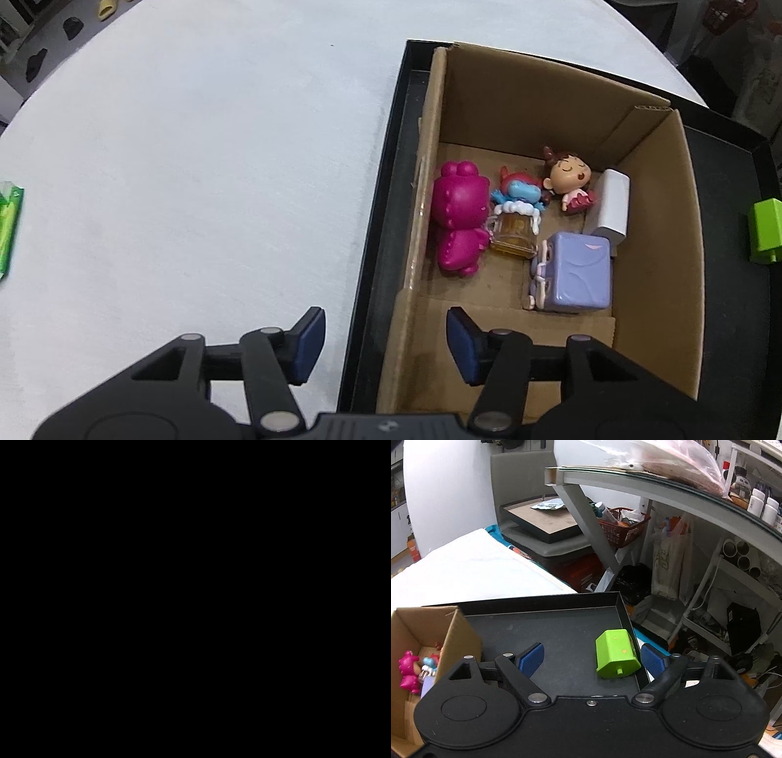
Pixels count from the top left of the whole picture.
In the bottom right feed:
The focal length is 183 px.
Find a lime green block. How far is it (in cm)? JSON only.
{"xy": [616, 652], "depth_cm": 20.7}
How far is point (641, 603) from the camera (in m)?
0.694
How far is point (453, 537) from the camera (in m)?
1.167
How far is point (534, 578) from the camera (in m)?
0.372
